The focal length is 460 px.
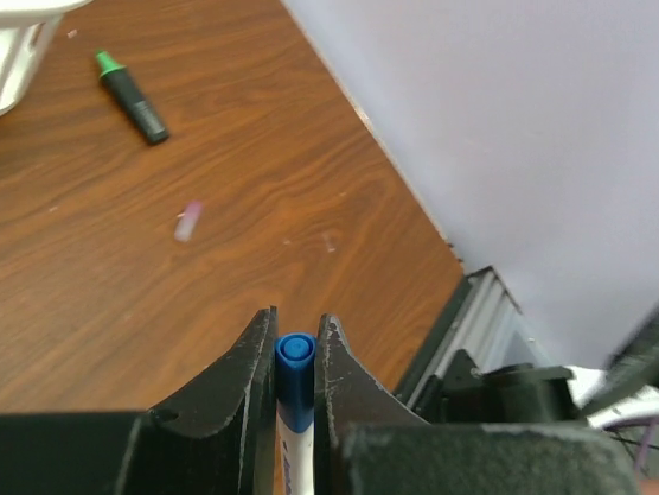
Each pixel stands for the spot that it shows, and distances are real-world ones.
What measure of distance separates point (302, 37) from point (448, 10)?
20.8cm

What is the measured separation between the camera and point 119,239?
0.38 metres

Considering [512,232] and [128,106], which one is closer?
[128,106]

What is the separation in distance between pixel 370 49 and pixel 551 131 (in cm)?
29.4

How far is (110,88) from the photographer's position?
0.42 m

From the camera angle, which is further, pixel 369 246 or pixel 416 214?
pixel 416 214

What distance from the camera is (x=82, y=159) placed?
38.1 cm

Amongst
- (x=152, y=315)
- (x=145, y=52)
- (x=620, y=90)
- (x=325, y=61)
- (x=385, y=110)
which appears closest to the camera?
(x=152, y=315)

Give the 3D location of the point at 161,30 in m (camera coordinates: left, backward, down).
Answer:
(0.182, -0.495, -0.236)

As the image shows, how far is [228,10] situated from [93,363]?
0.46 meters

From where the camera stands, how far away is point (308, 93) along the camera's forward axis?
0.63 meters

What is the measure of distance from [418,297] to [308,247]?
0.613 feet

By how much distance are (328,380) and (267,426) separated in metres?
0.02

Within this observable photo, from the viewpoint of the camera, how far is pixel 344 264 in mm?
547

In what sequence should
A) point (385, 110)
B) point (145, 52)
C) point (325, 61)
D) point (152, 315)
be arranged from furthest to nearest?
point (385, 110), point (325, 61), point (145, 52), point (152, 315)

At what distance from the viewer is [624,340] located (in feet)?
2.30

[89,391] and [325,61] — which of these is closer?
[89,391]

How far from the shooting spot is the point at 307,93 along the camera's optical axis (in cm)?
62.9

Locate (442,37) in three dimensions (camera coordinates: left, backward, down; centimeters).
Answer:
(-16.0, -64.9, -29.6)

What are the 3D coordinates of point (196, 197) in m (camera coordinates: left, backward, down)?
(0.128, -0.443, -0.048)

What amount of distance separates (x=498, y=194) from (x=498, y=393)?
13.50 inches

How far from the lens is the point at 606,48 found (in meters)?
0.56

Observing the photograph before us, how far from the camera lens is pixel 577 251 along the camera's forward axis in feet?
2.24
